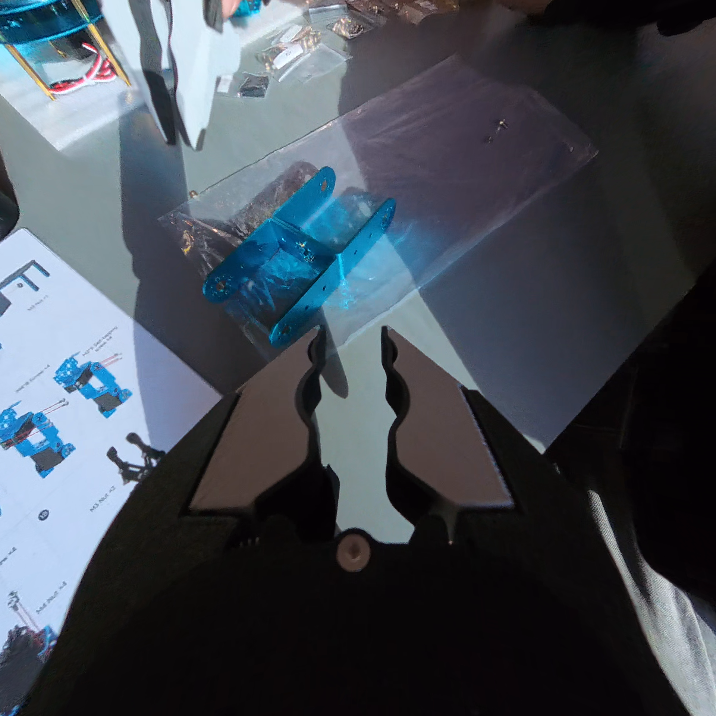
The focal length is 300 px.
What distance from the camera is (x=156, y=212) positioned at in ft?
0.764

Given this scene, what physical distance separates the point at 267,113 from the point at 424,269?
0.215m

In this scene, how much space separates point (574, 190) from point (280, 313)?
23.5 cm

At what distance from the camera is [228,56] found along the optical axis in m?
0.204

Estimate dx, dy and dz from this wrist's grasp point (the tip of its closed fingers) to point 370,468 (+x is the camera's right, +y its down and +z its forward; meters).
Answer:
(0.006, 0.073, 0.008)

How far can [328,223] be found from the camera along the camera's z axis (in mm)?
222

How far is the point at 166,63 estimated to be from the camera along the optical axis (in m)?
0.192

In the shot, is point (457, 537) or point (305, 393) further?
point (305, 393)

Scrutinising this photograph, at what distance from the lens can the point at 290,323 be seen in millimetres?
177

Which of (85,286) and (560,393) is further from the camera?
(85,286)

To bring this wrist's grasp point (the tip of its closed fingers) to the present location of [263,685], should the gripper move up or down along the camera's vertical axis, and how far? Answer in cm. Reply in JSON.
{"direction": "down", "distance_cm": 5.6}

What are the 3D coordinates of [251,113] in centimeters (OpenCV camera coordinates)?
(-9.6, -22.1, 27.1)

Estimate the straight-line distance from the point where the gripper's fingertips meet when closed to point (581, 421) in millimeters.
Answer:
137

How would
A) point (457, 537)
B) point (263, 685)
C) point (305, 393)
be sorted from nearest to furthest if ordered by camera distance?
1. point (263, 685)
2. point (457, 537)
3. point (305, 393)

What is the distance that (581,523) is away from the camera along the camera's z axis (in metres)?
0.060

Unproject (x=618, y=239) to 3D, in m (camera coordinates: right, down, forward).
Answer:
(0.180, -0.082, 0.207)

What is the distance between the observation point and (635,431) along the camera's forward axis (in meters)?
0.163

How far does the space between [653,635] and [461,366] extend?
25.8 cm

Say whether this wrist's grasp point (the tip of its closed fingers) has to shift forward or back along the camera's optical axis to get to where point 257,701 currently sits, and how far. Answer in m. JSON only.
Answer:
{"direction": "back", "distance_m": 0.115}

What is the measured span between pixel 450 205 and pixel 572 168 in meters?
0.103

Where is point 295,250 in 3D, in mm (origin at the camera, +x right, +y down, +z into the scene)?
(-42, -73, 202)

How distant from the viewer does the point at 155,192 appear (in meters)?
0.240

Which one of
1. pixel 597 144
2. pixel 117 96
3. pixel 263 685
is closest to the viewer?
pixel 263 685

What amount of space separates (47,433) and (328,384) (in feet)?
0.533

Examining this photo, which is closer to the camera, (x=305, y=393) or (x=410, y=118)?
(x=305, y=393)

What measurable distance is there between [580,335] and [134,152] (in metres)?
0.374

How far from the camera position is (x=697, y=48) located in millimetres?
280
